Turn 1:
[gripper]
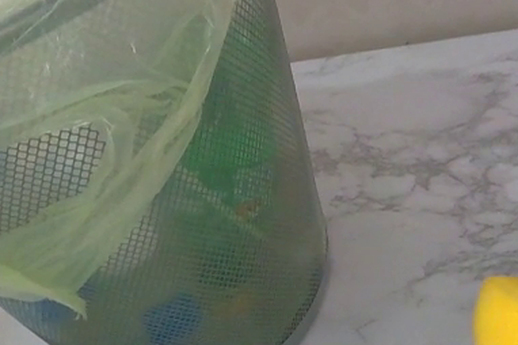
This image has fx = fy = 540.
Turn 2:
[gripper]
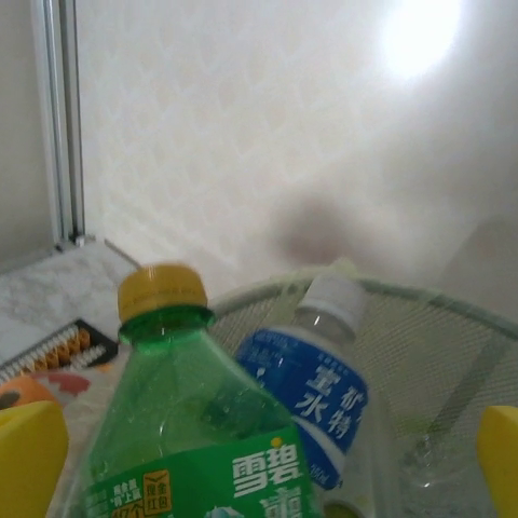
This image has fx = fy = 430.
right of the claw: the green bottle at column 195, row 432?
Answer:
No.
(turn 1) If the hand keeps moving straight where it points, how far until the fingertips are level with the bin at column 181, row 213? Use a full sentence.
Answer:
Along where the gripper points, the separation between its tips and the bin at column 181, row 213 is 12.7 centimetres.
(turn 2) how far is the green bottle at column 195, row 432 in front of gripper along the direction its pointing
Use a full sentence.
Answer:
The remaining forward travel before the fingers are even with the green bottle at column 195, row 432 is 1.1 centimetres.
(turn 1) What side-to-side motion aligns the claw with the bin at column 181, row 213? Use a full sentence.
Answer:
The lateral shift required before the jaws line up with the bin at column 181, row 213 is 1.4 centimetres left.
